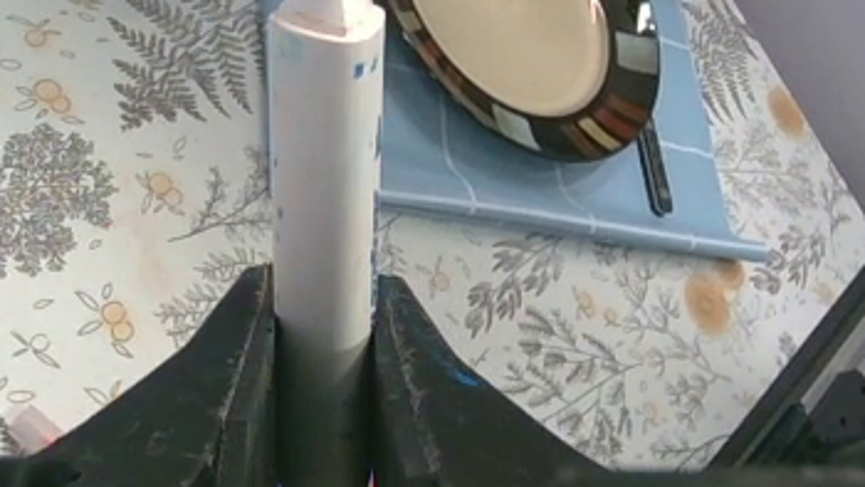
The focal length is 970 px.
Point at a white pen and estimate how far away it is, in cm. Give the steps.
Pixel: (329, 25)
Opposite edges: (275, 223), (374, 223)
Size in pixels = 374 - 275 = 99 px
Actual size ≈ 1.1 cm
Distance = focal length × actual size / size in pixels = 970 × 1.1 / 99 = 10.8 cm
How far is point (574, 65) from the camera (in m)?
0.578
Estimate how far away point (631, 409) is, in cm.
51.7
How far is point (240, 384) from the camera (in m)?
0.097
